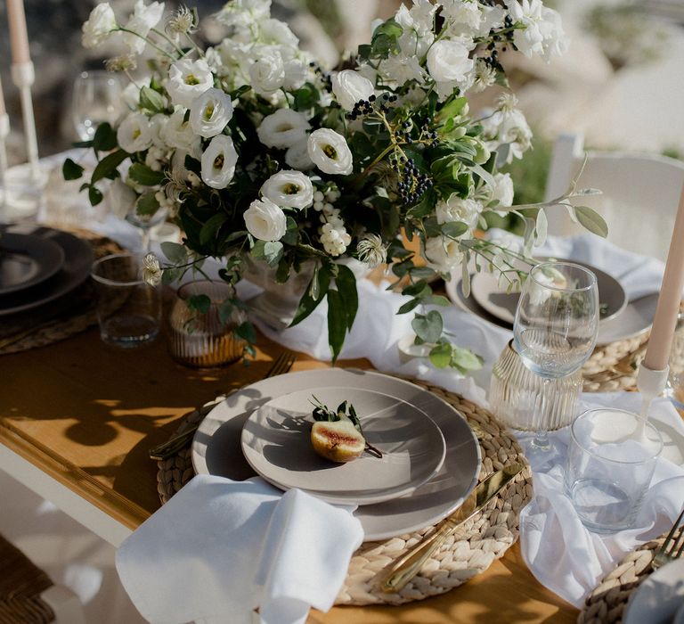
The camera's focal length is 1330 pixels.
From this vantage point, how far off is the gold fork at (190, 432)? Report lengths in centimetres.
The gold fork at (190, 432) sits about 131.4 centimetres away.

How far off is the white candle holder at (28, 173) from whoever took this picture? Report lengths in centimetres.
It's about 204.4 centimetres away.

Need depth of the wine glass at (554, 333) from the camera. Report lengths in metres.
1.279 metres, roughly.

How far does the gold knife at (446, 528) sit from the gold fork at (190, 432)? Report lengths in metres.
Just about 0.279 metres.

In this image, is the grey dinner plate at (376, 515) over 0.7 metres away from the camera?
Yes.

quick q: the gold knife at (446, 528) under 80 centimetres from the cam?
No.

